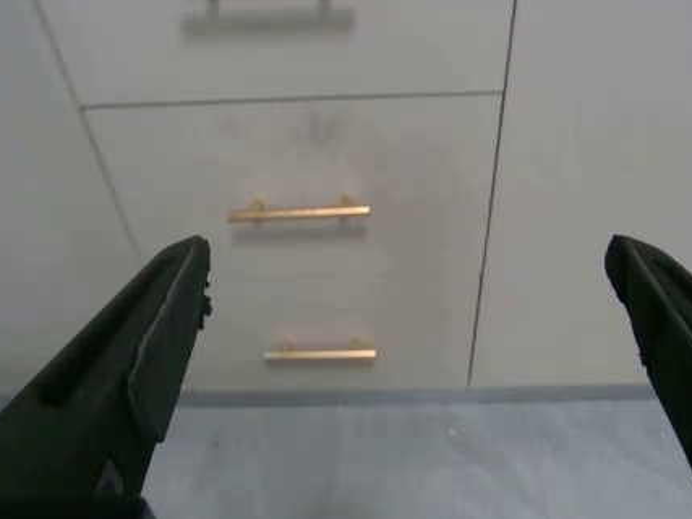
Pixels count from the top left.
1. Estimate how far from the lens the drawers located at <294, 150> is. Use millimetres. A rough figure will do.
Roughly 573 millimetres
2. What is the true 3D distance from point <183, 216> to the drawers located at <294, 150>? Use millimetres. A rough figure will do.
Roughly 162 millimetres
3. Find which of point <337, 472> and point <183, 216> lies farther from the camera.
Point <337, 472>
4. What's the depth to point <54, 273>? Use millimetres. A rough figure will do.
Roughly 700 millimetres
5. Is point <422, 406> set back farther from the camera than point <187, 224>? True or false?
True
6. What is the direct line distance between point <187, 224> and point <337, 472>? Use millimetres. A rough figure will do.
Roughly 421 millimetres
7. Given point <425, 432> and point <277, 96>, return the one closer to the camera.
Point <277, 96>
